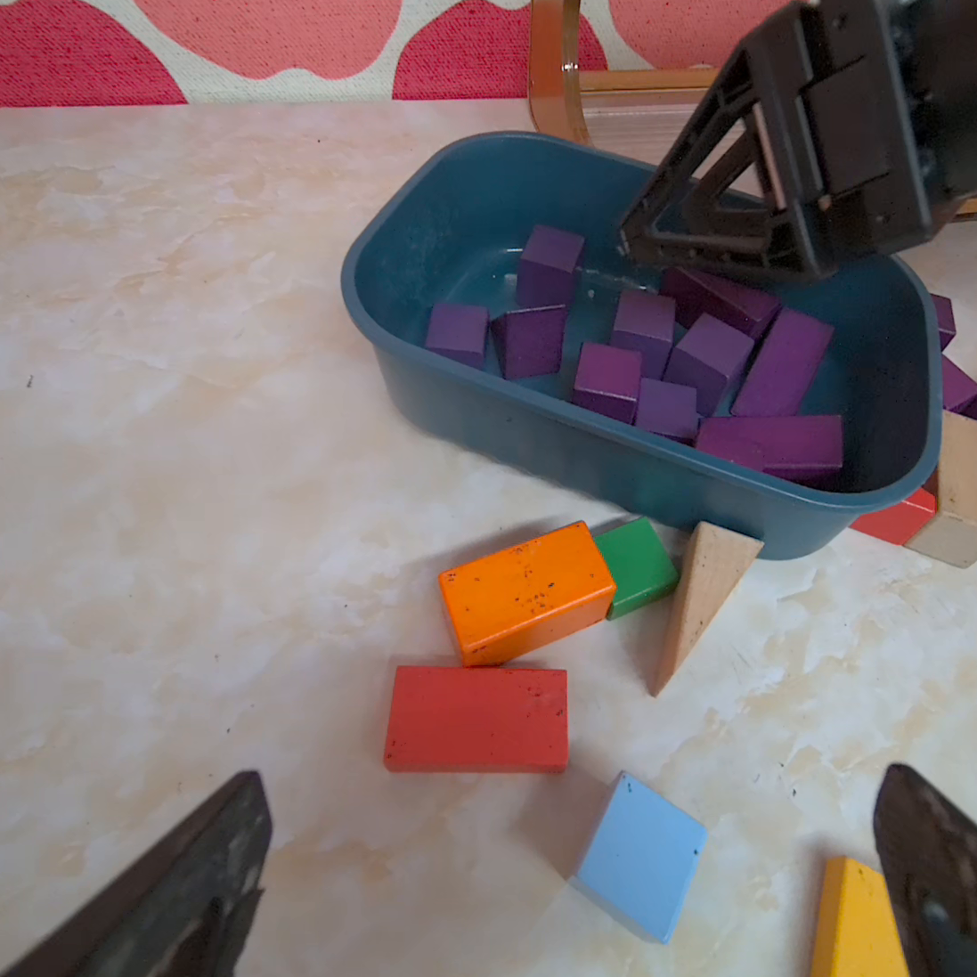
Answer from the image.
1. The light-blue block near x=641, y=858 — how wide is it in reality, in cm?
Probably around 3.0 cm.
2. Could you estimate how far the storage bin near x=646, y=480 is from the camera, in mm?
It's about 234 mm away.
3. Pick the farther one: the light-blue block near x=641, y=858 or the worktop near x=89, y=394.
It's the worktop.
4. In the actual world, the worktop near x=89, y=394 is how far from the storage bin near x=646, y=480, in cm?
I get 25.6 cm.
